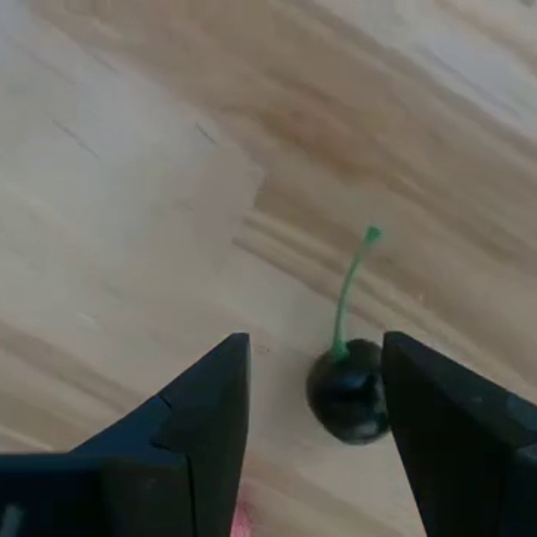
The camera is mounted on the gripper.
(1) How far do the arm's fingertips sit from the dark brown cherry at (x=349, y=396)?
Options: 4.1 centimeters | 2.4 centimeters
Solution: 2.4 centimeters
